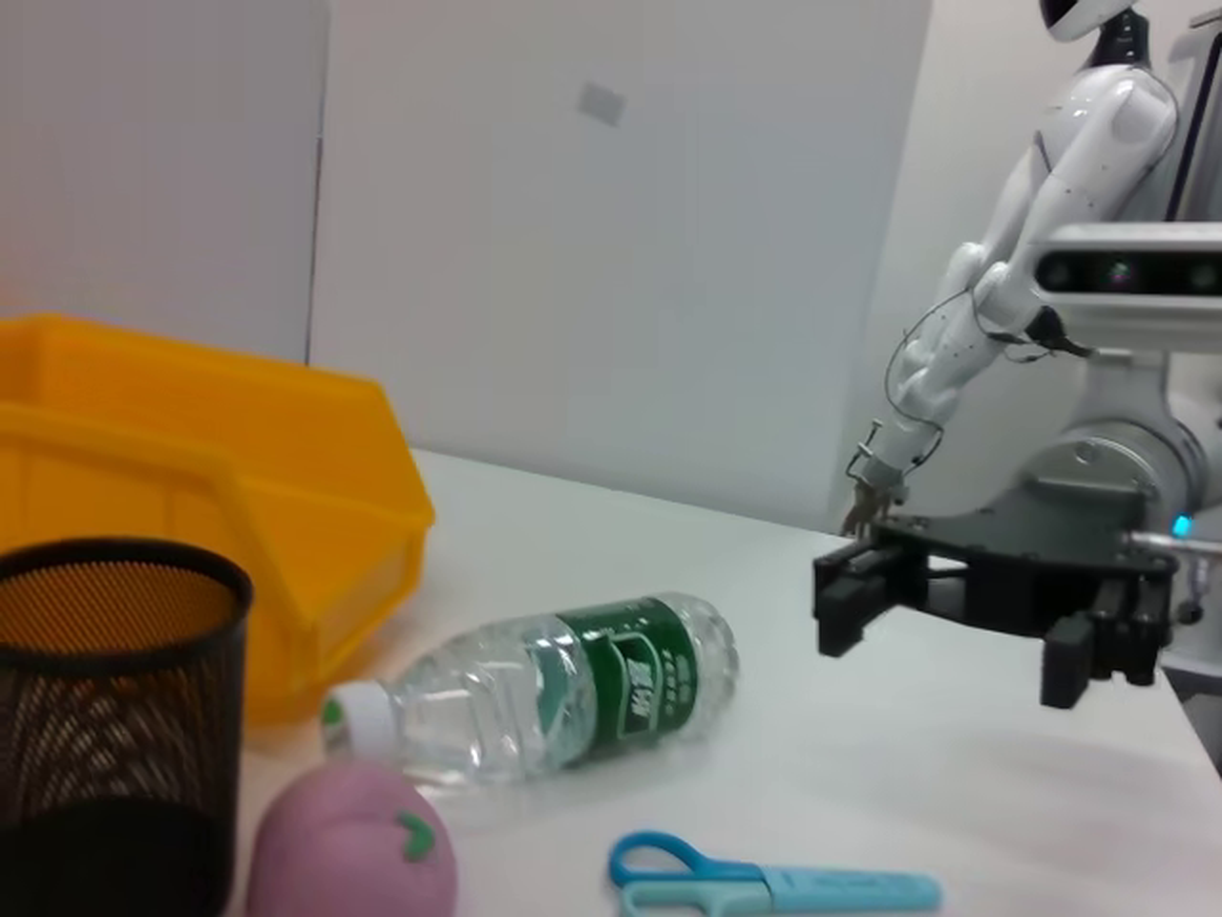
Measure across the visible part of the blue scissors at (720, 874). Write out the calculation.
Actual size: about 11.6 cm
Edge pixels: (610, 874), (915, 874)
Size in pixels = 915 - 610 = 305 px
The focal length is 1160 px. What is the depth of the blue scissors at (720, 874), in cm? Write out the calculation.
Depth = focal length * actual size / size in pixels = 1160 * 11.6 / 305 = 44.1 cm
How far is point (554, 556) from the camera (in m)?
0.700
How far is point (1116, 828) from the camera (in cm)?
49.8
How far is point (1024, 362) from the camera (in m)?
2.282
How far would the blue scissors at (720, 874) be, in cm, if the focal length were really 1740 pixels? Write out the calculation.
Depth = focal length * actual size / size in pixels = 1740 * 11.6 / 305 = 66.2 cm
